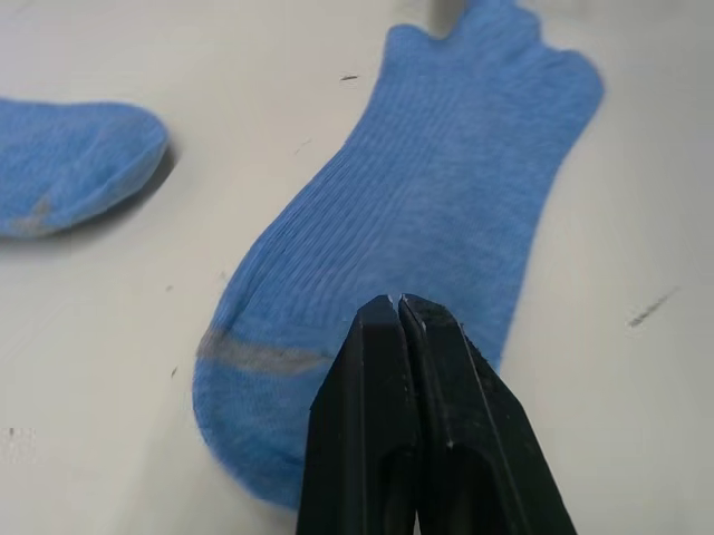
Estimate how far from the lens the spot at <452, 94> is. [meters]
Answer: 0.179
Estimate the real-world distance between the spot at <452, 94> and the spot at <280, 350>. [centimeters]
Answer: 12.7
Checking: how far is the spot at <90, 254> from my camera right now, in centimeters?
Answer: 14.9
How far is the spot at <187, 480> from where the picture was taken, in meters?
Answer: 0.101
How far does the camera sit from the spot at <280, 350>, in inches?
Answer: 4.4
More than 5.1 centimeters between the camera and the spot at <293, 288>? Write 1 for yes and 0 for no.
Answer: 1
